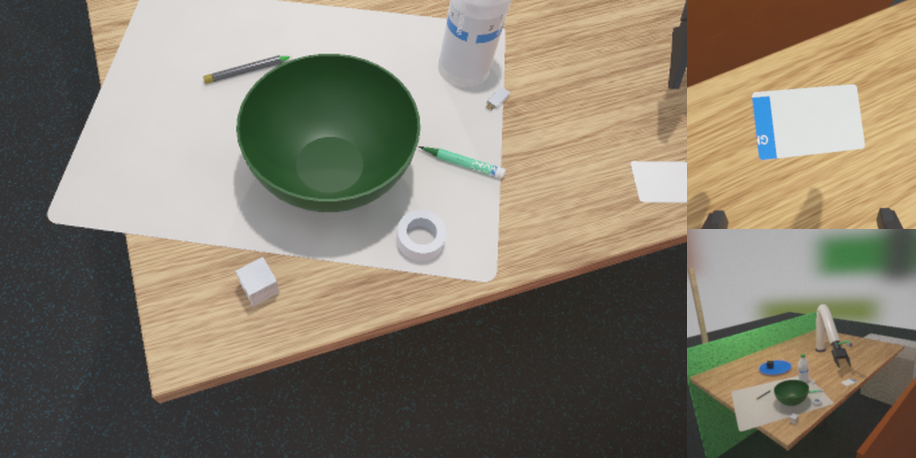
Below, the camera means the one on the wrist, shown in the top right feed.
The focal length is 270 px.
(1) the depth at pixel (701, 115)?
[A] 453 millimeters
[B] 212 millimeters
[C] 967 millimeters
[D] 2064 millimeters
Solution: [B]
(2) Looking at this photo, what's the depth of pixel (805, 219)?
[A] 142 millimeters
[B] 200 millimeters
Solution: [B]
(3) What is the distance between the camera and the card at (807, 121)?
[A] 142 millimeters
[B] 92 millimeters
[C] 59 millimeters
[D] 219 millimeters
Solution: [D]
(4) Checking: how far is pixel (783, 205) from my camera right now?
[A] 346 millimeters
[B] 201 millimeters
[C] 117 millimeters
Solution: [B]
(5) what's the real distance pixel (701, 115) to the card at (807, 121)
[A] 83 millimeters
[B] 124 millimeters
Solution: [A]
